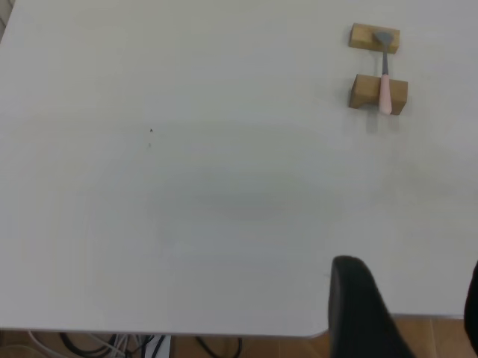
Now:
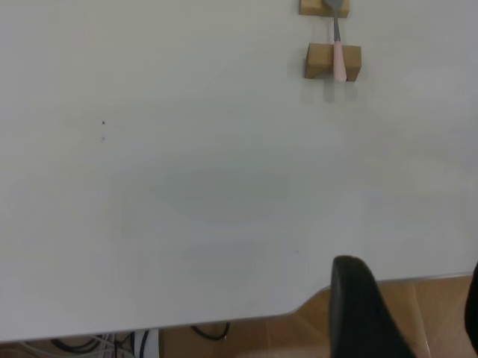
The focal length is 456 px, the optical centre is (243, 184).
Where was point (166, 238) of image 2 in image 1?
[199, 248]
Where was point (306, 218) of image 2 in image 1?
[339, 244]
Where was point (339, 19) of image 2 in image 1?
[388, 54]
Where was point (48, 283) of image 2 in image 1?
[83, 279]
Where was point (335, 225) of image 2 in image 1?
[368, 254]
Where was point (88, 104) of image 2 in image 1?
[138, 112]
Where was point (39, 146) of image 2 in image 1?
[89, 147]
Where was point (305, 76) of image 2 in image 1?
[349, 105]
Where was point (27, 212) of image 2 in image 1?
[70, 209]
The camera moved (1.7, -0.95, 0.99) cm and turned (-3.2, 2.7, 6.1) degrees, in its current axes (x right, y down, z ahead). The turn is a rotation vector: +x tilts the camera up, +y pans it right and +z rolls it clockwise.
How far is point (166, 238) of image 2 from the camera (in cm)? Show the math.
Same point in image 1: (199, 248)
Lens distortion: small
With the camera's turn undone = (199, 248) rotated by (3.2, -2.7, -6.1) degrees = (183, 228)
Disparity in x = 183 - 166 = 17 px
Pixels from centre = 183 - 243 = -60 px
Depth = (focal length × move right - pixels from centre × move ahead) / disparity = (456 × 1.7 - (-60) × 0.99) / 17 = (775.2 - (-59.4)) / 17 = 834.6 / 17 = 49.1 cm
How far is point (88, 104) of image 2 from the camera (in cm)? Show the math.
Same point in image 1: (138, 112)
Lens distortion: small
With the camera's turn undone = (138, 112) rotated by (3.2, -2.7, -6.1) degrees = (105, 98)
Disparity in x = 105 - 88 = 17 px
Pixels from centre = 105 - 243 = -138 px
Depth = (focal length × move right - pixels from centre × move ahead) / disparity = (456 × 1.7 - (-138) × 0.99) / 17 = (775.2 - (-136.62)) / 17 = 911.82 / 17 = 53.6 cm
